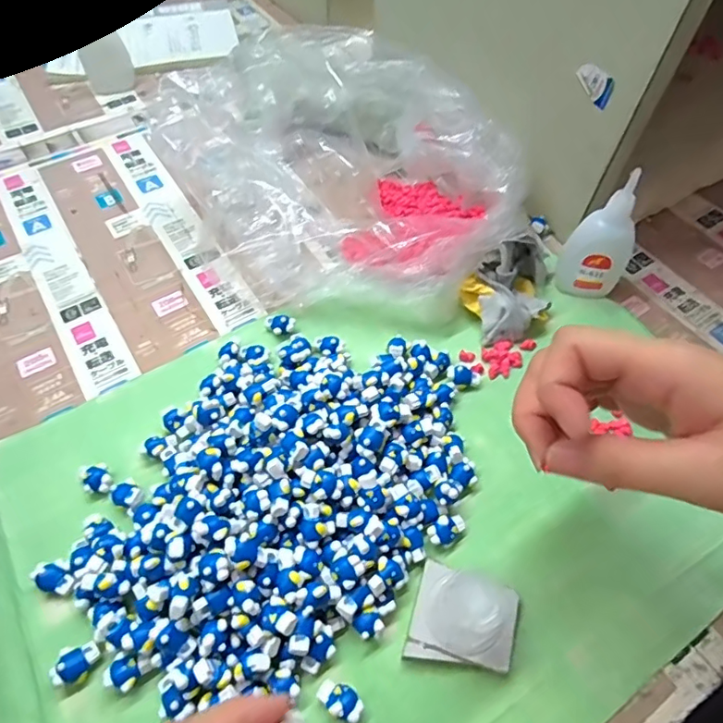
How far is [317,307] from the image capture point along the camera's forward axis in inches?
14.89

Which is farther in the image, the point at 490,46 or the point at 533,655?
the point at 490,46

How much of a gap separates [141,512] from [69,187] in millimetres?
314

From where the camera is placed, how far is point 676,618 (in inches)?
10.58

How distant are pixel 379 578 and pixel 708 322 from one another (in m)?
0.30

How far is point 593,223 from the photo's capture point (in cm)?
35.7

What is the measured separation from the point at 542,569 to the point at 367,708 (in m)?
0.11

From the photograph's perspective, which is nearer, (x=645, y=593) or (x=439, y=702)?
(x=439, y=702)

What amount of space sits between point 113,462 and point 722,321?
0.42m

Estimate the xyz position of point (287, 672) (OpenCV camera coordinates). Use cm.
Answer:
(-3.5, 14.6, 24.5)

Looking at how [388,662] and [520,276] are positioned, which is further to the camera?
[520,276]

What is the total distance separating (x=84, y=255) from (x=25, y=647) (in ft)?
0.90

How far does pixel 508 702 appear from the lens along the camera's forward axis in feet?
0.81

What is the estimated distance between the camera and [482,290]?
1.213ft

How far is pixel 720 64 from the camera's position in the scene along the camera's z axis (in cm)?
52.8

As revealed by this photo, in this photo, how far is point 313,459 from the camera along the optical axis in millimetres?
283

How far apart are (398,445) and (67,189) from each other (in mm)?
368

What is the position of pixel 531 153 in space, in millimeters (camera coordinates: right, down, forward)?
(135, -165, 417)

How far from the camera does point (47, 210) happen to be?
0.44 meters

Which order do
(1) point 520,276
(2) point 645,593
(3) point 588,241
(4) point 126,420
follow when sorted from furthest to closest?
1. (1) point 520,276
2. (3) point 588,241
3. (4) point 126,420
4. (2) point 645,593

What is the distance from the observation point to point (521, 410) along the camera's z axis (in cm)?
22.9

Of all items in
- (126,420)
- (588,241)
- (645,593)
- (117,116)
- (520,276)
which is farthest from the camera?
(117,116)

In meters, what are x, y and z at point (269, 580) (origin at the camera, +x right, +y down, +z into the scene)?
(-0.045, 0.108, 0.258)
